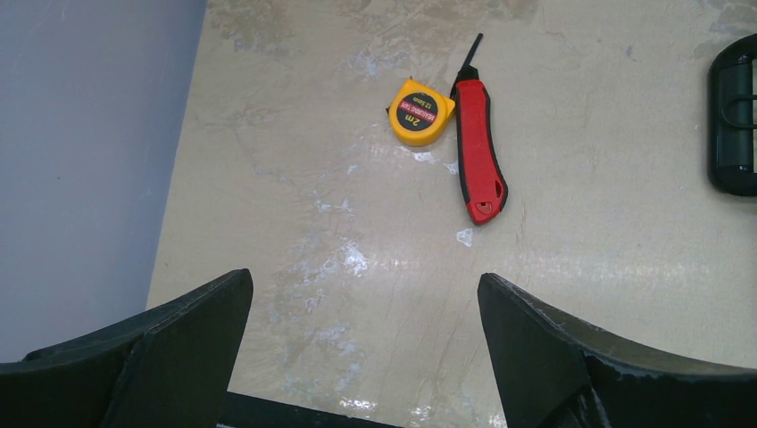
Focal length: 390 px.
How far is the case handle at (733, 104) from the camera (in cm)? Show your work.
Actual size ≈ 13.2 cm
Edges: (733, 43), (733, 194)
Apparent size = 194 - 43 = 151 px
Distance = focal length · actual size / apparent size = 390 · 13.2 / 151 = 34.1 cm
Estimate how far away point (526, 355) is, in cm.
9.9
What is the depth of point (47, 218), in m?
0.342
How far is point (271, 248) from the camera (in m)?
0.404
